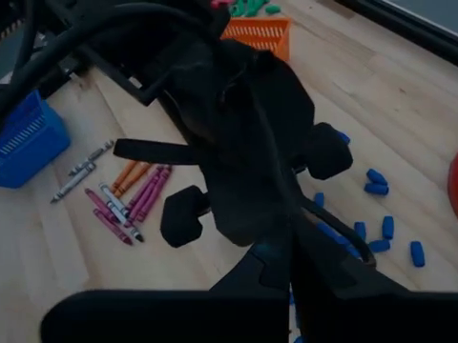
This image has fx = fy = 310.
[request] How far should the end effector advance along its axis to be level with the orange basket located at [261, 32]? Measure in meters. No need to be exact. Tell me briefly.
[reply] 0.39 meters ahead.
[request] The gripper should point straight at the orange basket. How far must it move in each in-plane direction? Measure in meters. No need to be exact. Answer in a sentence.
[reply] It needs 0.00 meters to the left and 0.09 meters up.
